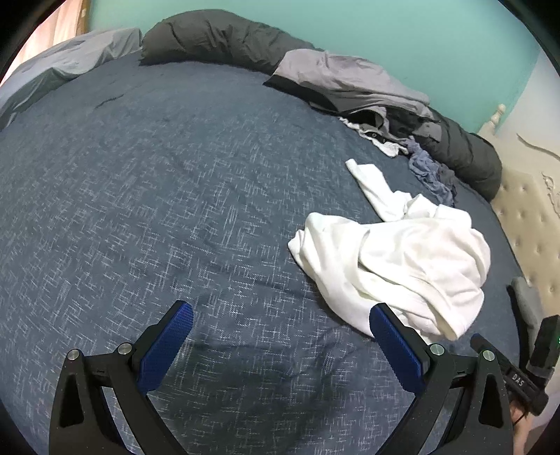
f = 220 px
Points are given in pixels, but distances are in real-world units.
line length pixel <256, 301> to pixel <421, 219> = 9.7 in.
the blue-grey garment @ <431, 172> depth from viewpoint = 20.3 in.
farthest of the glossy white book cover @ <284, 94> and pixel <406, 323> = Not in the image.
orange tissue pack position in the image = Orange tissue pack not visible.
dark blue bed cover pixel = <158, 196>
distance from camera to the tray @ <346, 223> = Not visible.
